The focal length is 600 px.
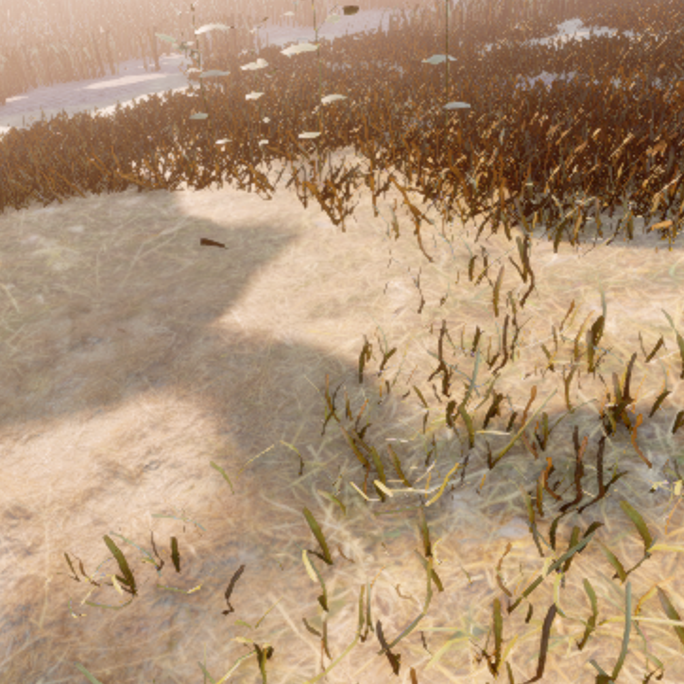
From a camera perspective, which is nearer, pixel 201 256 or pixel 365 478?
pixel 365 478

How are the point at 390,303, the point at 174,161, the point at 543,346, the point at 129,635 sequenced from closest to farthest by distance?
1. the point at 129,635
2. the point at 543,346
3. the point at 390,303
4. the point at 174,161

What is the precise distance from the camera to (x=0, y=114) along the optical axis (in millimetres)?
13274

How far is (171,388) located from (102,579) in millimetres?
1436

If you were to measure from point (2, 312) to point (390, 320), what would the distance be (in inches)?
122

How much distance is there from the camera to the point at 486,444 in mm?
3211

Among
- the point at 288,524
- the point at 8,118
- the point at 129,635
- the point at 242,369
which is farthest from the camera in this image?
the point at 8,118

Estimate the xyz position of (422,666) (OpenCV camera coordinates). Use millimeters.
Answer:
(297, 1240, 2269)

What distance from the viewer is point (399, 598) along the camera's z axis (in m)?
2.52

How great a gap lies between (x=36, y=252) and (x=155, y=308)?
1.77m

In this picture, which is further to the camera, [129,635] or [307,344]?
[307,344]

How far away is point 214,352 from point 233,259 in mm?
1320

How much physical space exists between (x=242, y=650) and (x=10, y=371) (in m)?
2.79

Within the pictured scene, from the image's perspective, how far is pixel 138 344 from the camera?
14.1ft

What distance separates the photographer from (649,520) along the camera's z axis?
8.97ft

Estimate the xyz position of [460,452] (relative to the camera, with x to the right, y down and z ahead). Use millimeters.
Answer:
(586, 579, 3188)

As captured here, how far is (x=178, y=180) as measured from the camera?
693 centimetres

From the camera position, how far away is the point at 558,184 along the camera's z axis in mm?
5649

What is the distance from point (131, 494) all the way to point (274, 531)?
89 centimetres

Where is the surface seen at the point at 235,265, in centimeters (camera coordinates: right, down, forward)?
(-94, -64, 516)

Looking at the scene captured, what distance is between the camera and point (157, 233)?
18.9ft

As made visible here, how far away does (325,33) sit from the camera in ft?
93.7

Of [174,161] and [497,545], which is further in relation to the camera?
[174,161]
